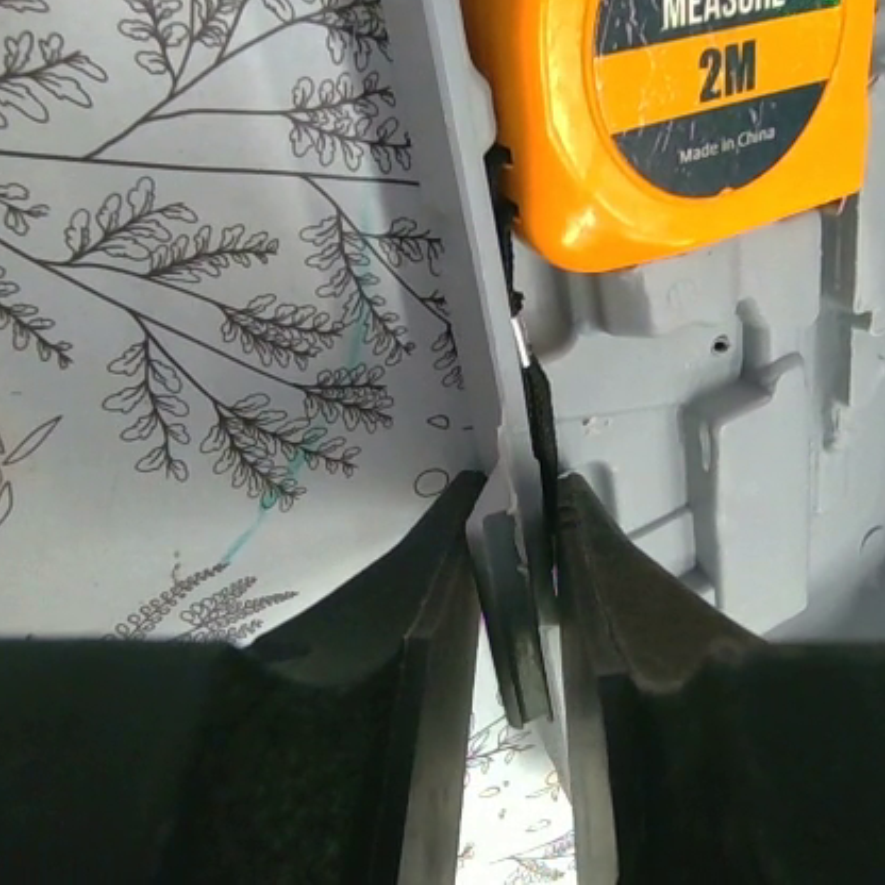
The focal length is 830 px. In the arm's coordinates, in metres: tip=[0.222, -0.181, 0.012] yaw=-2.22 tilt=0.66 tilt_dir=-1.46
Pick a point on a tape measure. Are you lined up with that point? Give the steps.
Tape measure: pixel (671, 13)
Going straight down, the gripper lands at: (504, 478)
Gap right in the picture ≈ 0.008 m
Gap up in the picture ≈ 0.079 m
Picture right, in the arm's axes = (cos(yaw), sin(yaw)) = (cos(-2.22), sin(-2.22)) = (-0.605, -0.797)
Picture up, in the arm's axes = (-sin(yaw), cos(yaw)) = (0.797, -0.605)
Move = gap right * picture right + gap up * picture up = 0.008 * (-0.605, -0.797) + 0.079 * (0.797, -0.605) = (0.058, -0.054) m
Target = tip + move = (0.222, -0.181) + (0.058, -0.054) = (0.280, -0.235) m
Length of the move = sqrt(0.058^2 + (-0.054)^2) = 0.079 m
Lined up (within 0.02 m)? 0.079 >= 0.02, so no
